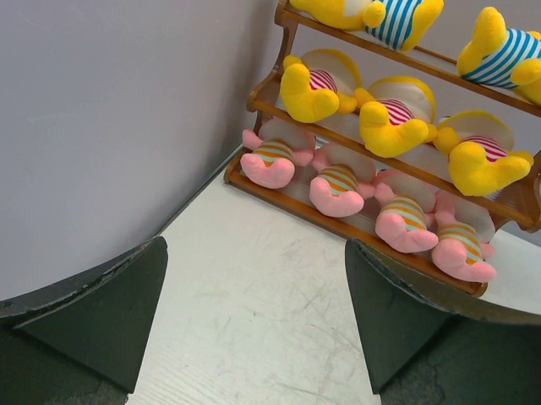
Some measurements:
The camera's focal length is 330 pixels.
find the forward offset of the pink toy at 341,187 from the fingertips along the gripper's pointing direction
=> 29.5 cm
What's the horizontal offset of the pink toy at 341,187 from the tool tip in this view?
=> 12.1 cm right
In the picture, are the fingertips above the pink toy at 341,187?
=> no
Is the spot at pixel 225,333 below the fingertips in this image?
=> yes
